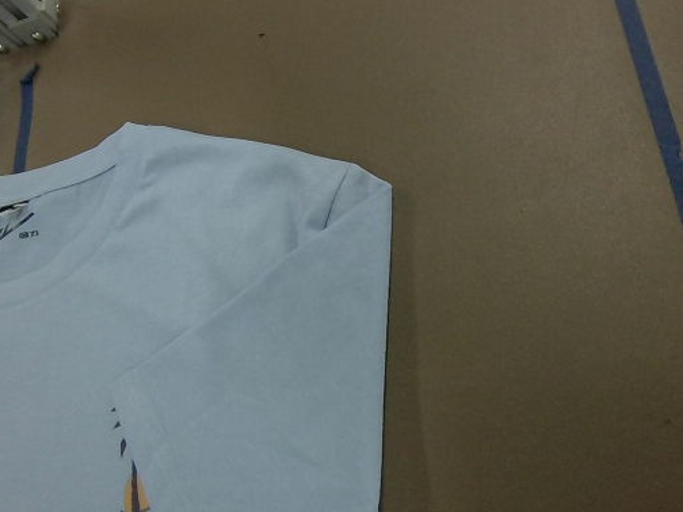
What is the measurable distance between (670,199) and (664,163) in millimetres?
20

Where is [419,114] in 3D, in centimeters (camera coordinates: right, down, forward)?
(4.4, -8.1, 35.6)

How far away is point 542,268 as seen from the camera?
0.305 meters

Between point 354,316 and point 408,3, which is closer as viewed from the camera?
point 354,316

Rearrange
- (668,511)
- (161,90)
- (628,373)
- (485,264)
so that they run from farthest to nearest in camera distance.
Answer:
(161,90), (485,264), (628,373), (668,511)

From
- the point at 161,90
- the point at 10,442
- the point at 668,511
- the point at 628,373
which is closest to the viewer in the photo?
the point at 668,511

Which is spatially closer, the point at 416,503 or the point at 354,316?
the point at 416,503

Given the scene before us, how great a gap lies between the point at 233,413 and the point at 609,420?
0.182 m

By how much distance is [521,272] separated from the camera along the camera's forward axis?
0.308 m

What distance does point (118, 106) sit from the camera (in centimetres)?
43.1

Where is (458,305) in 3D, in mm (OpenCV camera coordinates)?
(59, 25, 312)

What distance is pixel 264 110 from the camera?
0.392m

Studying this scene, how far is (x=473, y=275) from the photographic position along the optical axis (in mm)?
315

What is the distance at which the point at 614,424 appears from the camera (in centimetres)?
27.3

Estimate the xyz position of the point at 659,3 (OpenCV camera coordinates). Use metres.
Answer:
(0.171, -0.136, 0.332)

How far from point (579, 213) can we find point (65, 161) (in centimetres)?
33.0

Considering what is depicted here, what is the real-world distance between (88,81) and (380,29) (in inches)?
8.35

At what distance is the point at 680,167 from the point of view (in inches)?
11.82

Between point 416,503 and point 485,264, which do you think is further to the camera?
point 485,264

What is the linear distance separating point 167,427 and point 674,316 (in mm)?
257

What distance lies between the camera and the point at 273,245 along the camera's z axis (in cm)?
35.5

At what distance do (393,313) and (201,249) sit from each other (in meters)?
0.124

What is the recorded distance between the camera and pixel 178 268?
0.370m
